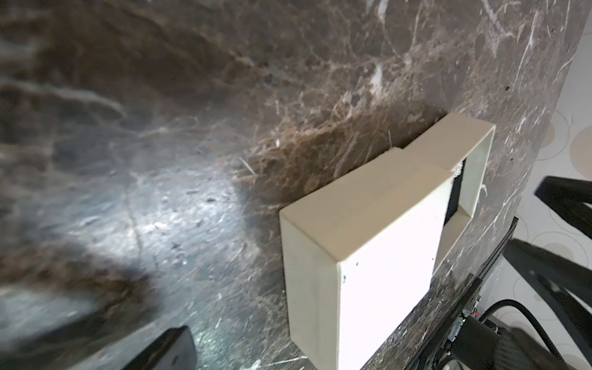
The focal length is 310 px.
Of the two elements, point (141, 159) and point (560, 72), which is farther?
point (560, 72)

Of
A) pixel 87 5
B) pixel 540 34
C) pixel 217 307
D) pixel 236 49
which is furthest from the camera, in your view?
pixel 540 34

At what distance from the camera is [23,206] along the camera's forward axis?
0.255 feet

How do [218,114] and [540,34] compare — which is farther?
[540,34]

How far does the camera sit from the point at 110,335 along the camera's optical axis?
0.339ft

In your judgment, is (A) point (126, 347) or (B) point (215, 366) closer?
(A) point (126, 347)

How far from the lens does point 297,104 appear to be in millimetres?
114

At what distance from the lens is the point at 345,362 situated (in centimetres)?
13.7

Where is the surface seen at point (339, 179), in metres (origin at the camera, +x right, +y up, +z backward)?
(0.021, 0.003, -0.144)

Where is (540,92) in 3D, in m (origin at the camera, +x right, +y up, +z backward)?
(0.324, 0.115, -0.363)

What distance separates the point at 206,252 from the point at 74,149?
0.163ft

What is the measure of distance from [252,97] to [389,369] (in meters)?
0.335

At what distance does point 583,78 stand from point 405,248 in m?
0.609

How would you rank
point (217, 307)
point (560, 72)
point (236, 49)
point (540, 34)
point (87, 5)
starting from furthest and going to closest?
1. point (560, 72)
2. point (540, 34)
3. point (217, 307)
4. point (236, 49)
5. point (87, 5)

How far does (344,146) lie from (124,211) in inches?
3.39

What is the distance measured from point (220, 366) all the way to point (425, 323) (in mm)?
305

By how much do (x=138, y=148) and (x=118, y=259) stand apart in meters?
0.030

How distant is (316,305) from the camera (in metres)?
0.131

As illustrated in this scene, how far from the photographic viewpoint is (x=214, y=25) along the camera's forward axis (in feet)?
0.283

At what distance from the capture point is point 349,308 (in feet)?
0.395

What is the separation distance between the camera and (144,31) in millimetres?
78

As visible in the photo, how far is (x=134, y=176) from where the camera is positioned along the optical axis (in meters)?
0.089

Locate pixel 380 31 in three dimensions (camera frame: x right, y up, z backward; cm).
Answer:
(3.6, 6.2, -12.7)
